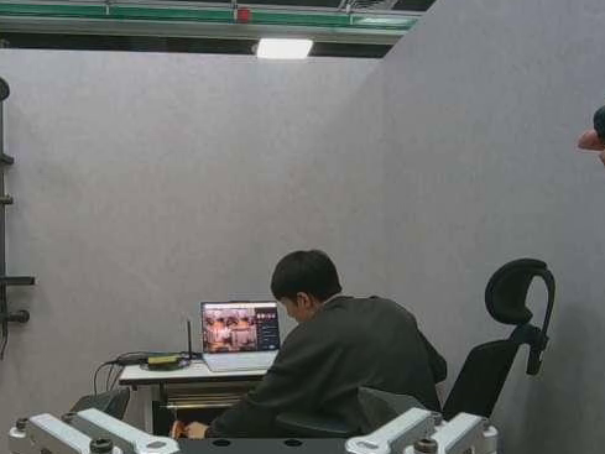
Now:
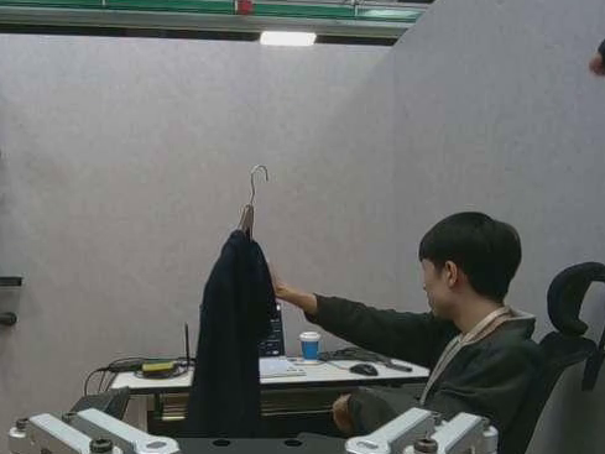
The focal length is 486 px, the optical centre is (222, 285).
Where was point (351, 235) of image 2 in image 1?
[344, 237]
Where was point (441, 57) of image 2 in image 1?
[425, 71]
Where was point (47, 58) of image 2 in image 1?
[58, 72]
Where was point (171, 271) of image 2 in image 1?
[174, 271]
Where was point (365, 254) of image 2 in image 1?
[357, 254]
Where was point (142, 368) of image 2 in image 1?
[148, 361]
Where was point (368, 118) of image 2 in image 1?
[359, 126]
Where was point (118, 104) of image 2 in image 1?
[124, 114]
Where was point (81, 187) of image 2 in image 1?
[89, 192]
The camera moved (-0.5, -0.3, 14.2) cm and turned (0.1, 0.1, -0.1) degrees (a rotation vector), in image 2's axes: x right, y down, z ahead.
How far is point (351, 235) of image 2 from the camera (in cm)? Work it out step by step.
Match in image 1: (344, 237)
Lens distortion: small
With the camera's turn undone = (344, 237) rotated by (-0.1, -0.1, 0.1) degrees = (343, 238)
Disparity in x = 343 - 351 = -8 px, too small to triangulate
Depth ≈ 223.8 cm
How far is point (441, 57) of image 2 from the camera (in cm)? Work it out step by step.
Match in image 1: (425, 71)
Lens distortion: small
With the camera's turn undone = (425, 71) rotated by (-0.1, -0.1, 0.1) degrees = (424, 73)
Disparity in x = 424 - 441 = -17 px
Pixels from centre = 424 - 222 = 202 px
Depth = (focal length * move right - pixels from centre * move ahead) / disparity = (486 * (-0.5) - 202 * 14.2) / (-17) = (-243 - 2868.4) / (-17) = -3111.4 / (-17) = 183.0 cm
